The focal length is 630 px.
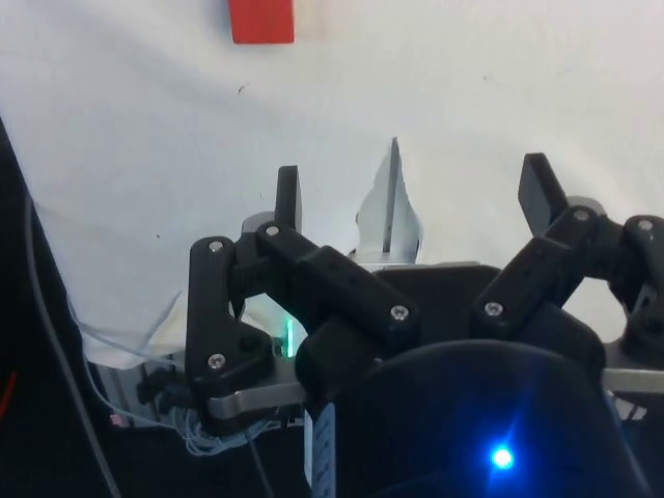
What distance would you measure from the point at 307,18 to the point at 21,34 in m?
0.250

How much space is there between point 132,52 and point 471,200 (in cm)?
37.0

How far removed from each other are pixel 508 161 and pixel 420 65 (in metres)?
0.146

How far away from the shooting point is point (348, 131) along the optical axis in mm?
624

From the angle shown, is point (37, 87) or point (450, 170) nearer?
point (37, 87)

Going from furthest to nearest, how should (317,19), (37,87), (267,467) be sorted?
(267,467), (37,87), (317,19)

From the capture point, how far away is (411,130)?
0.625 metres

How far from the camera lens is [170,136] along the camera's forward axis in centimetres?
62.5

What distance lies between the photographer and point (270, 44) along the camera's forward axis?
0.514 meters

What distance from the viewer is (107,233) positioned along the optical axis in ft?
2.317

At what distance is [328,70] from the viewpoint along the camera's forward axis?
1.909 feet

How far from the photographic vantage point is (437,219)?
2.286ft

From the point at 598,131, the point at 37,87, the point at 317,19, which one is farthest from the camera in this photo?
the point at 598,131

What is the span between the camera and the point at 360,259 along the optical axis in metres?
0.733

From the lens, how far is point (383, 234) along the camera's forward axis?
71.8 cm

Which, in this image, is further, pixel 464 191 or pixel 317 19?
pixel 464 191

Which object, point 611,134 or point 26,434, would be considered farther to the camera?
point 26,434

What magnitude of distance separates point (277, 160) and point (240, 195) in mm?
61

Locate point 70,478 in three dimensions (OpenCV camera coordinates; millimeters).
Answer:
(-393, 325, 947)

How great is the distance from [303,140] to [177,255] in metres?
0.214

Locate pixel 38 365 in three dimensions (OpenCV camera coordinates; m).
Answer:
(-0.490, 0.175, 1.056)

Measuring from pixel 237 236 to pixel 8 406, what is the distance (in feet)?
1.876

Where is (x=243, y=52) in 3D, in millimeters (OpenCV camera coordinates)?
(-81, -187, 569)
